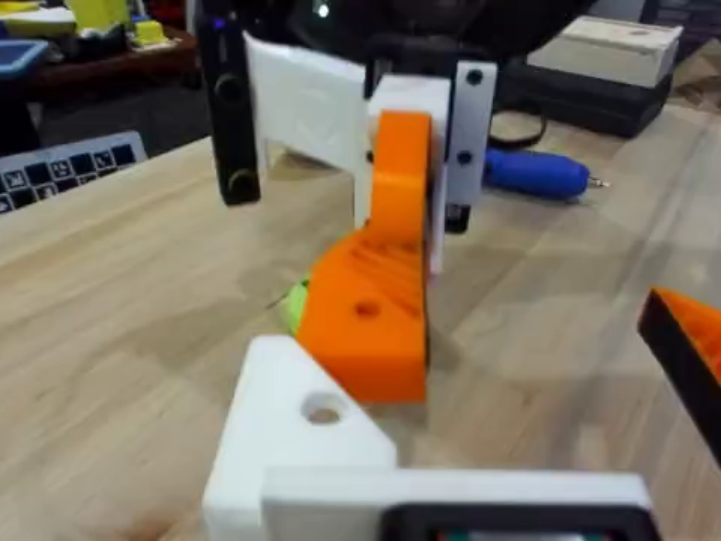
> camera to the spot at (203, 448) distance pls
I'd say 343 mm.
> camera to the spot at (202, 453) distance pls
I'd say 340 mm.
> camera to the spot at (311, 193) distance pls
I'd say 612 mm.
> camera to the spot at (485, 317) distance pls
I'd say 438 mm.
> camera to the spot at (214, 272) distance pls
I'd say 491 mm.
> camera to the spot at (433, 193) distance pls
I'd say 250 mm.
